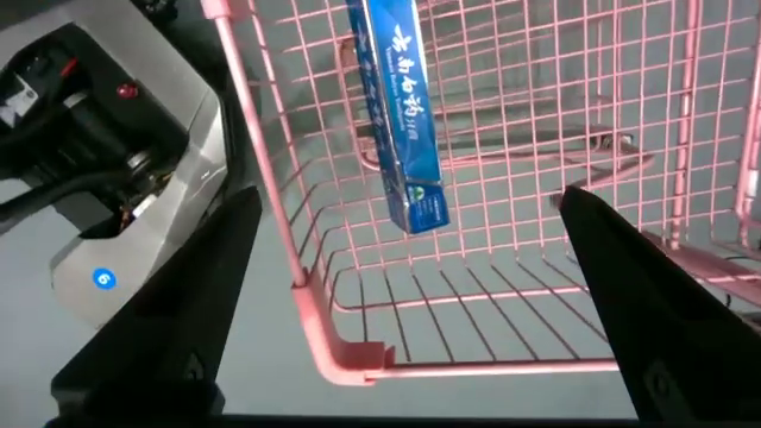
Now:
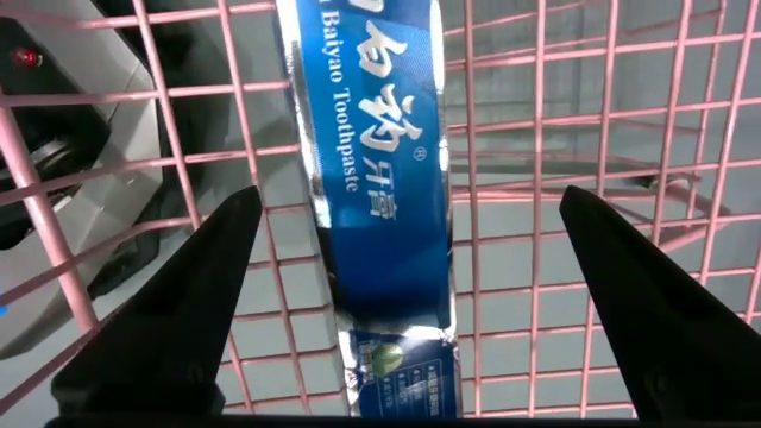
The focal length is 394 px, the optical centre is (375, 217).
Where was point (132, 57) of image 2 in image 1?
[203, 83]
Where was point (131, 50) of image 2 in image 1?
[202, 78]
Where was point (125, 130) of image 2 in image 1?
[200, 134]
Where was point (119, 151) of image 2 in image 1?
[196, 153]
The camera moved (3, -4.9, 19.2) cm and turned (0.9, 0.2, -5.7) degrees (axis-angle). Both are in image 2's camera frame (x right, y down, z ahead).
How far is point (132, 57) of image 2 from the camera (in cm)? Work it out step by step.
In image 1: (203, 83)
Lens distortion: small
Corrected for the turn = (203, 83) rotated by (-0.9, -0.2, 5.7) degrees = (216, 73)
Shift in x = 216 - 132 = 84 px
Pixels from centre = 216 - 375 = -159 px
Depth = (focal length * move right - pixels from centre * move ahead) / shift = (394 * 3 - (-159) * 19.2) / 84 = (1182 - (-3052.8)) / 84 = 4234.8 / 84 = 50.4 cm
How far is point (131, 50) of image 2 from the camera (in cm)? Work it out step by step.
In image 1: (202, 78)
Lens distortion: small
Corrected for the turn = (202, 78) rotated by (-0.9, -0.2, 5.7) degrees = (216, 68)
Shift in x = 216 - 131 = 85 px
Pixels from centre = 216 - 375 = -159 px
Depth = (focal length * move right - pixels from centre * move ahead) / shift = (394 * 3 - (-159) * 19.2) / 85 = (1182 - (-3052.8)) / 85 = 4234.8 / 85 = 49.8 cm
